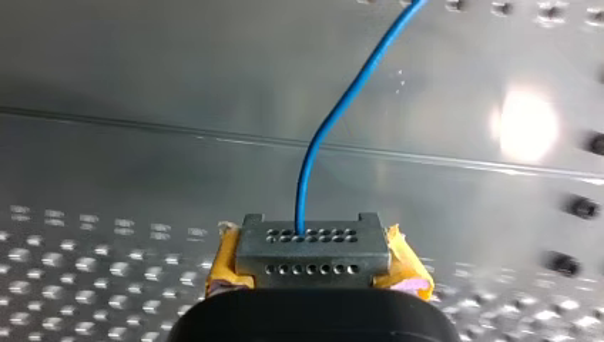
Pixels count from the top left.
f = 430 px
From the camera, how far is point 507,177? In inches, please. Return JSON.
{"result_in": 8.1}
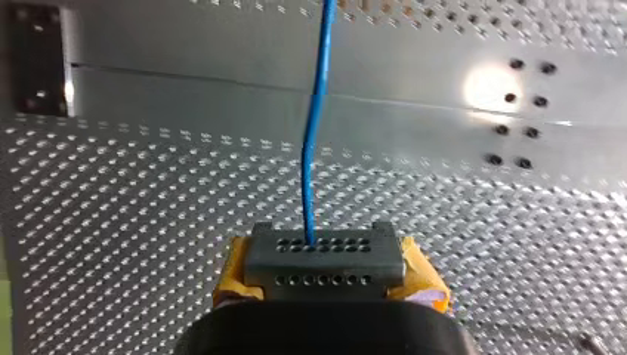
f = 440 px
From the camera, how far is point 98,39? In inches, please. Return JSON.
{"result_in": 16.2}
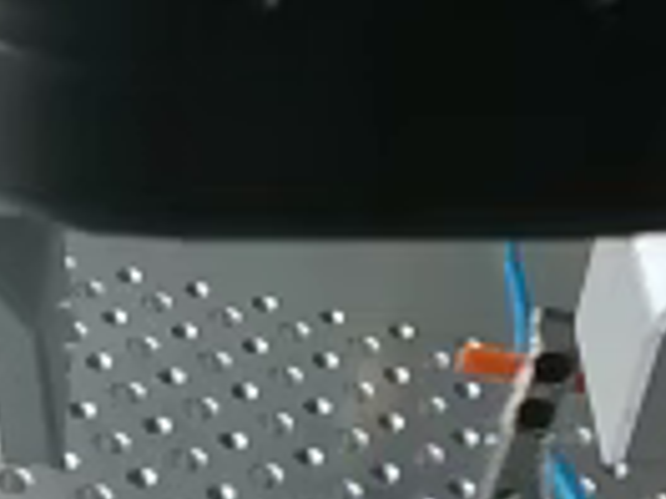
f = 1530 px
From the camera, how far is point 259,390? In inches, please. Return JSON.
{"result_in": 16.0}
